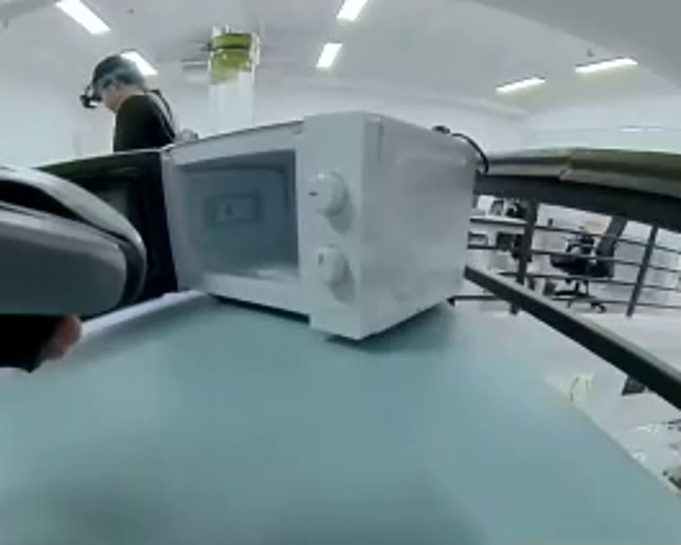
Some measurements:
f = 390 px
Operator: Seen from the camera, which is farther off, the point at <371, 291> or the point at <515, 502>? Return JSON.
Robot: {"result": "point at <371, 291>"}
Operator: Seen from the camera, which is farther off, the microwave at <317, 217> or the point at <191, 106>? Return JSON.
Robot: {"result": "point at <191, 106>"}
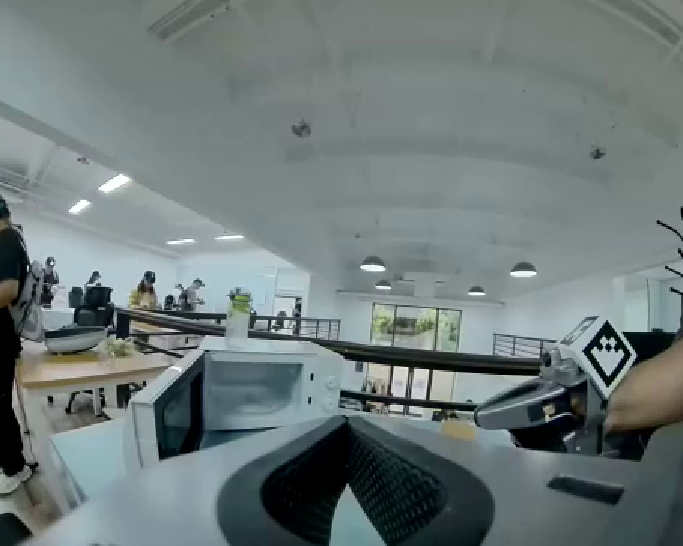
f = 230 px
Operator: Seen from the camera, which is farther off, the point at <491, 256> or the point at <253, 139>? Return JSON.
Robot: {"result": "point at <491, 256>"}
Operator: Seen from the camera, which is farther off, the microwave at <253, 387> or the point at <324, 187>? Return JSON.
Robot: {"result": "point at <324, 187>"}
